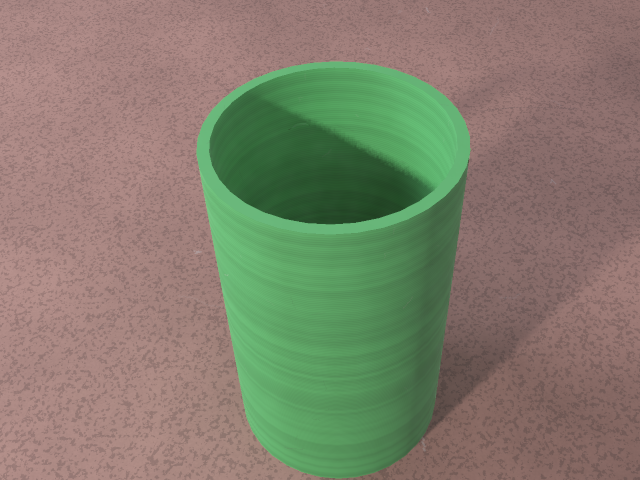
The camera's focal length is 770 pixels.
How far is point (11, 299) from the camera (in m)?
0.295
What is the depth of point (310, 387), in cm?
20.5
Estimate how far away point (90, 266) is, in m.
0.306
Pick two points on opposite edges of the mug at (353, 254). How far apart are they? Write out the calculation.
Actual span ≈ 12.4 cm
Opposite edges: (317, 62), (393, 463)
Apparent span = √((393 - 317)² + (463 - 62)²) = 408 px
